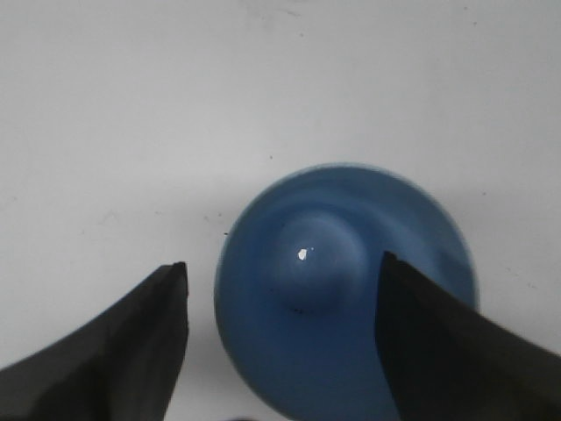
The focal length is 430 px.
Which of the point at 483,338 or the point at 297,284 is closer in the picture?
the point at 483,338

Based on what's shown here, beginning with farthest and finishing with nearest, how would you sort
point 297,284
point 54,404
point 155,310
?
1. point 297,284
2. point 155,310
3. point 54,404

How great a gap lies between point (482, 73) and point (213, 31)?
0.445ft

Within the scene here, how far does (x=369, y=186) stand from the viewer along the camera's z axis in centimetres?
14.7

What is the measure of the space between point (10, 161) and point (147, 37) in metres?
0.086

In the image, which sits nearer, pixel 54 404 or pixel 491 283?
pixel 54 404

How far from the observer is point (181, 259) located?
201mm

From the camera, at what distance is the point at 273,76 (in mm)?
211

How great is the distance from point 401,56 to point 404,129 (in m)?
0.037

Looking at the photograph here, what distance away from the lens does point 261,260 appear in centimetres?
19.9

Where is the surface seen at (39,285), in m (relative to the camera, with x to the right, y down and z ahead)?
(-0.109, 0.043, 0.196)

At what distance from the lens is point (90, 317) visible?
197mm

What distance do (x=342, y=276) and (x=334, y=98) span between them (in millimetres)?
86

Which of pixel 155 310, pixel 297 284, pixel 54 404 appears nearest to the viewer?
pixel 54 404

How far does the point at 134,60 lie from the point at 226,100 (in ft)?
0.156

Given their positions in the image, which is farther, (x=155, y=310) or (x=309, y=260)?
(x=309, y=260)

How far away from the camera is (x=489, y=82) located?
0.711 feet

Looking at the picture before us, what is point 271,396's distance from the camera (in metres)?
0.119

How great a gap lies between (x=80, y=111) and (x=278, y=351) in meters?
0.142

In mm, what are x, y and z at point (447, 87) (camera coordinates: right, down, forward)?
(83, -52, 216)

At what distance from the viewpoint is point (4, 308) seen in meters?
0.194

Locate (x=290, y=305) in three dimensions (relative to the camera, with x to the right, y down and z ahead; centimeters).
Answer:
(0.4, 5.3, 19.9)

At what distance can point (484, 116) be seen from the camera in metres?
0.215
